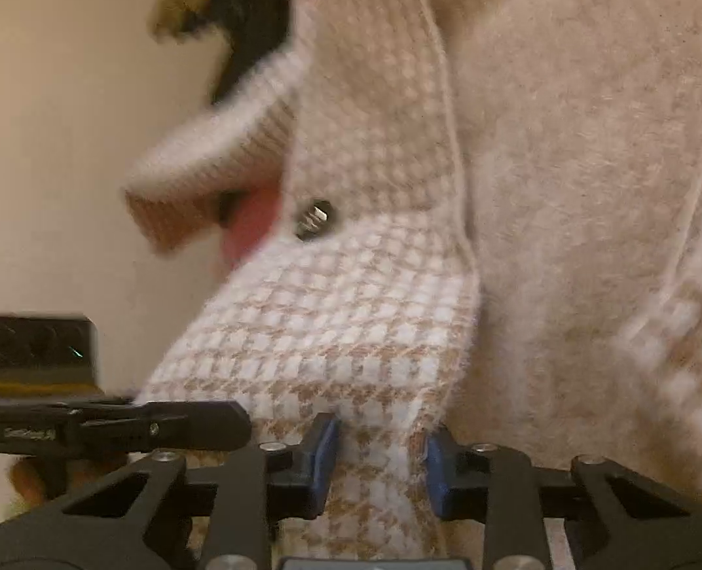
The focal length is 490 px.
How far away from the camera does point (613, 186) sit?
135mm

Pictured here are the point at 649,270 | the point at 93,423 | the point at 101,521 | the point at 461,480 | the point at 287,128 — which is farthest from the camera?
the point at 287,128

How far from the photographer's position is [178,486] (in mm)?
78

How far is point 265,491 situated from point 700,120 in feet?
0.496

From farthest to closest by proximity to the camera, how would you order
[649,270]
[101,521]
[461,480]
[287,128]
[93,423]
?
[287,128], [93,423], [649,270], [461,480], [101,521]

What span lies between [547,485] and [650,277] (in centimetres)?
7.8

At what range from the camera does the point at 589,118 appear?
0.483ft

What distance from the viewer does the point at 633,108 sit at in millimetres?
133

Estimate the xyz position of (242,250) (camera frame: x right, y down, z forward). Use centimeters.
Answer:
(-10.5, -3.5, 46.3)

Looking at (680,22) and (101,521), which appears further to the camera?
(680,22)

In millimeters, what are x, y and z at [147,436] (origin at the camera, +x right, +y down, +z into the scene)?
(-85, 60, 180)

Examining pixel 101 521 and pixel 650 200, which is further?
pixel 650 200

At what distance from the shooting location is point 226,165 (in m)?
0.418

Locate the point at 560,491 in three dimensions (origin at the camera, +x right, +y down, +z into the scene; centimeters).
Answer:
(3.9, 3.7, 7.8)

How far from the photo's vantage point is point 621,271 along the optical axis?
12.9 centimetres

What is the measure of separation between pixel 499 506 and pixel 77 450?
0.189 meters

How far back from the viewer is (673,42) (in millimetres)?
120

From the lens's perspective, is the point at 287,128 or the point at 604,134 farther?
the point at 287,128

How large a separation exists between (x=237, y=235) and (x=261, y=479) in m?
0.417

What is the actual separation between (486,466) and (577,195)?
3.94 inches

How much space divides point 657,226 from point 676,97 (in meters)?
0.044

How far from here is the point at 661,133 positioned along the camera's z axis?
124 mm

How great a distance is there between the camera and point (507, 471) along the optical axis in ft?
0.270
